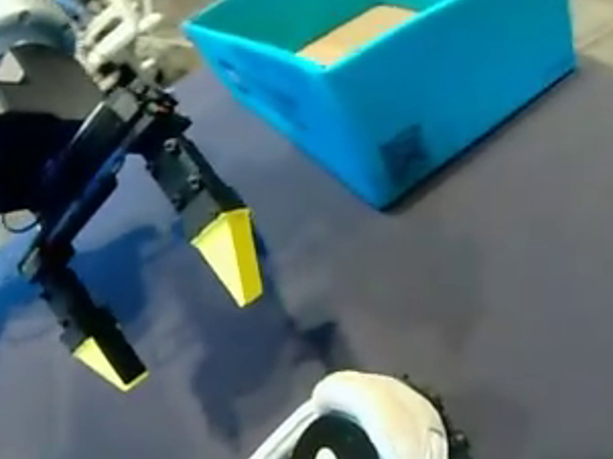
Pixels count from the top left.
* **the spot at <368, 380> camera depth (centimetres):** 16
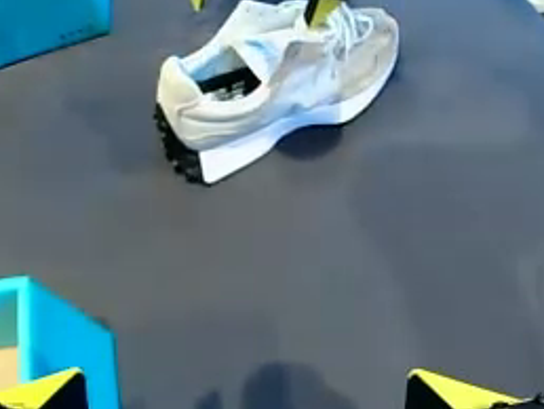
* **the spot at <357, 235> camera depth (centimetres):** 40
